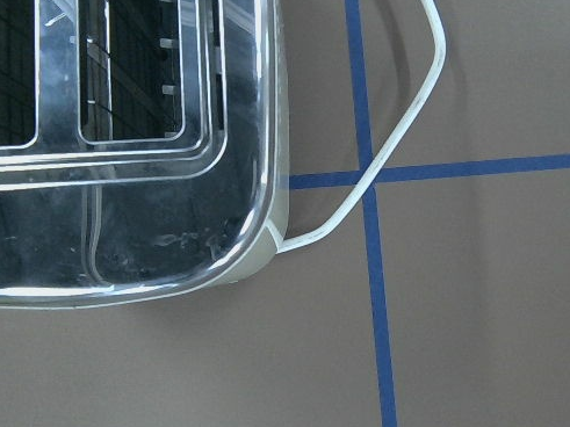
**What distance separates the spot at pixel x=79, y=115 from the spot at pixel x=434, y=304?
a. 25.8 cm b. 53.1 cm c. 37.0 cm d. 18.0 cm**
a.

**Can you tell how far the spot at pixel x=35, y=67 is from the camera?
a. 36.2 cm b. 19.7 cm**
b.

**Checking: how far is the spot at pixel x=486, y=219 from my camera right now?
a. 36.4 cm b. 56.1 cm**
a.

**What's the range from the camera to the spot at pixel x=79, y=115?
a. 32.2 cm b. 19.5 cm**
b.

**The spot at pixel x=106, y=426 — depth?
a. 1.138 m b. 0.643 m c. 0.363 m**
c.

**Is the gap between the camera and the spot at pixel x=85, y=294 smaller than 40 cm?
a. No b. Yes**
b.

